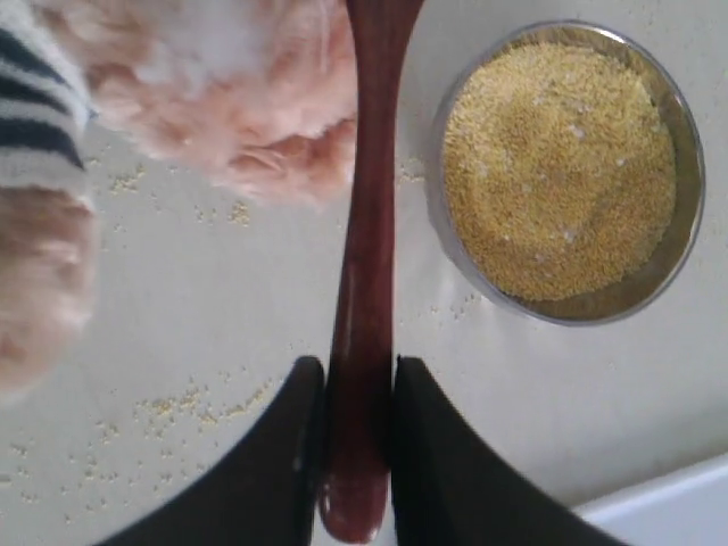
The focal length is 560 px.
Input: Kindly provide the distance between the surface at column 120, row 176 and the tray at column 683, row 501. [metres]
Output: 0.375 metres.
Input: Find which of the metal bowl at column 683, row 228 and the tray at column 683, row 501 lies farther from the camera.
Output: The tray.
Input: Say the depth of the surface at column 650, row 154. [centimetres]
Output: 28.4 centimetres.
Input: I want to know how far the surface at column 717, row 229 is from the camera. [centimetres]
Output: 35.9 centimetres.
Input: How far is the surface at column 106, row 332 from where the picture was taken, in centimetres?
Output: 26.6 centimetres.
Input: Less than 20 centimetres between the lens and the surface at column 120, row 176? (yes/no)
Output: No.
